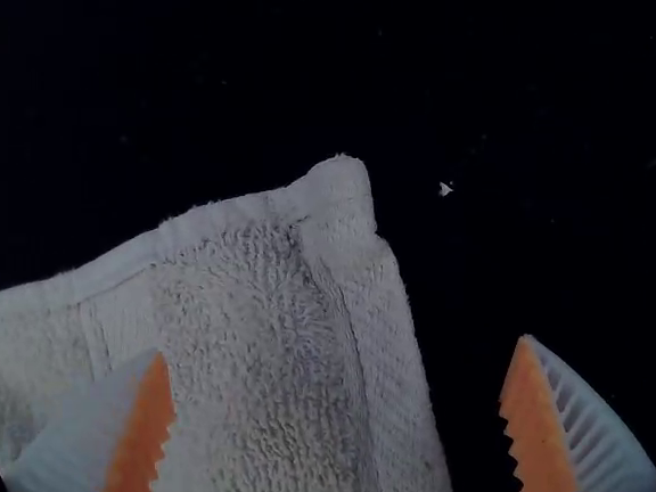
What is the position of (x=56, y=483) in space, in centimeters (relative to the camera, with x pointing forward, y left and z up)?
(9.1, 4.6, -4.0)

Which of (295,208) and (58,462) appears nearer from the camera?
(58,462)

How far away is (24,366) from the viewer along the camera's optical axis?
160 millimetres

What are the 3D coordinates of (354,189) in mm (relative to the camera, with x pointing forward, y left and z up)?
(119, -5, 11)

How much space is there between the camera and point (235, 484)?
128 mm

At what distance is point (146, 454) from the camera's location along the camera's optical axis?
11.0 centimetres

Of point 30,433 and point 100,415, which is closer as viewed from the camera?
point 100,415

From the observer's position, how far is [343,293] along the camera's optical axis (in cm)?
12.0

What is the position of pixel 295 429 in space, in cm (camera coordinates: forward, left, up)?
(12.3, 0.7, -3.7)

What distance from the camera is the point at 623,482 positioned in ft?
0.284

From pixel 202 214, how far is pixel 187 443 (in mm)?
52

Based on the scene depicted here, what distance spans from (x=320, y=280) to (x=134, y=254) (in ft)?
0.165

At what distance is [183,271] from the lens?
0.454 ft

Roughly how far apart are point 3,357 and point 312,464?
0.347 feet

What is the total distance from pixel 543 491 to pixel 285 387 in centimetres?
5.6

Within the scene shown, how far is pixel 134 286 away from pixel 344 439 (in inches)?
2.45

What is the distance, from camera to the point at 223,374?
13.1cm

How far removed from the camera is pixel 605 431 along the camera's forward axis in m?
0.095

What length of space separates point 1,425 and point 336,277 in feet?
0.395

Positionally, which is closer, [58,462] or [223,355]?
[58,462]

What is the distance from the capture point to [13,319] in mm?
164
